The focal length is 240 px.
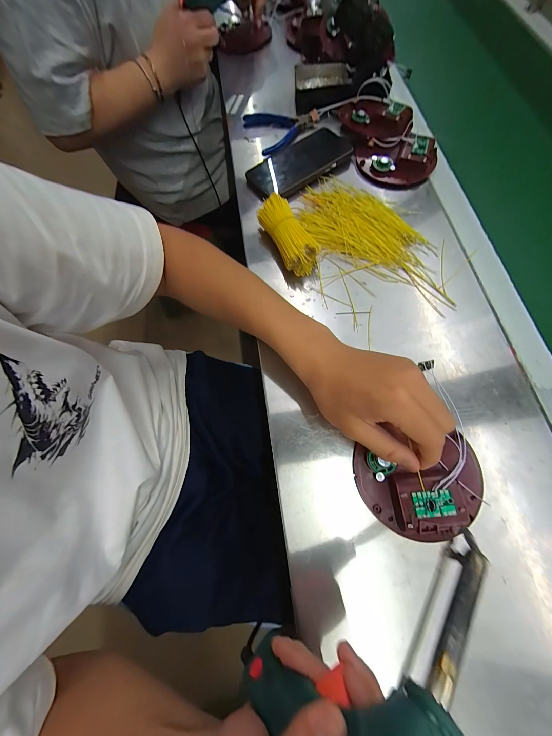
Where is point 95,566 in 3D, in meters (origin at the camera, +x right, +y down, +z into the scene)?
(-0.183, 0.200, 0.246)

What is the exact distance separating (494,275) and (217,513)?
0.506 meters

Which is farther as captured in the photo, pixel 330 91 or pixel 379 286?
pixel 330 91

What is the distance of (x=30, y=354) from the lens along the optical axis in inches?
6.92

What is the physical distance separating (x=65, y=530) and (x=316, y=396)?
253mm

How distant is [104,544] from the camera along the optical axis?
256 millimetres

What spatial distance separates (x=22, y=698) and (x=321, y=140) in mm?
757

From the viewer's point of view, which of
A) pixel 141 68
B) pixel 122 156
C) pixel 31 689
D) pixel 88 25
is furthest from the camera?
pixel 122 156

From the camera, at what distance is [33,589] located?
0.191 metres

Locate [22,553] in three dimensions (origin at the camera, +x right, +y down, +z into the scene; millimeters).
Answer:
(-191, 140, 184)

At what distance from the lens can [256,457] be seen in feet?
1.352

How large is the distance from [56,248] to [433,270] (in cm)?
39.9

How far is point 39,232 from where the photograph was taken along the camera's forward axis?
6.62 inches

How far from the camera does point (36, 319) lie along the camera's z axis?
0.188m

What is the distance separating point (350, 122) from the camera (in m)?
0.396

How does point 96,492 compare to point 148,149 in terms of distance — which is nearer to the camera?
point 96,492

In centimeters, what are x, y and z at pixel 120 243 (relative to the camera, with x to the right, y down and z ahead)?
(-14.2, -11.3, 22.1)

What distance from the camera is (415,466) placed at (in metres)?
0.199

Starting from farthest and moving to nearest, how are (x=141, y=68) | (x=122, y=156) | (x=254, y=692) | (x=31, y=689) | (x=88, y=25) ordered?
(x=122, y=156)
(x=141, y=68)
(x=88, y=25)
(x=31, y=689)
(x=254, y=692)

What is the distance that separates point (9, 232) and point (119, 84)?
20.96 inches

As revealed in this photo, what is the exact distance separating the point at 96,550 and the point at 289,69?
0.947 m

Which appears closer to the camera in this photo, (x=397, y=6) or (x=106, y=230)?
(x=106, y=230)

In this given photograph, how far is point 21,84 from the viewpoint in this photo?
0.365m
